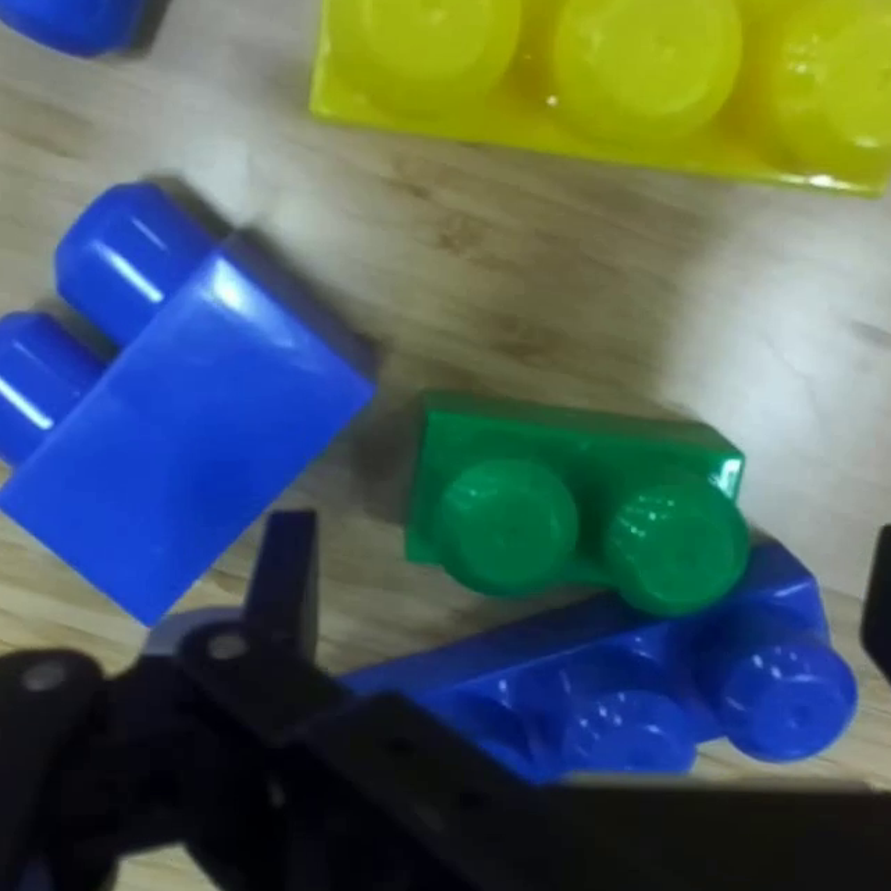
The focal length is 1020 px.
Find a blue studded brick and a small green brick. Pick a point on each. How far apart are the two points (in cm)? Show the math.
Blue studded brick: at (640, 691), depth ≈ 19.2 cm
Small green brick: at (571, 481), depth ≈ 19.1 cm
Offset across the image ≈ 4.2 cm
Depth offset = 19.2 - 19.1 = 0.1 cm
Total distance = sqrt(offset across the image^2 + depth offset^2) = sqrt(4.2^2 + 0.1^2) = 4.2 cm
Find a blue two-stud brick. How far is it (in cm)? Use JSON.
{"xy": [195, 438], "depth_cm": 17.7}
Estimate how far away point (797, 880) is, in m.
0.085
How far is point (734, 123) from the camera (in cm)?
15.6
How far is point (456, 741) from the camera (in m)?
0.092
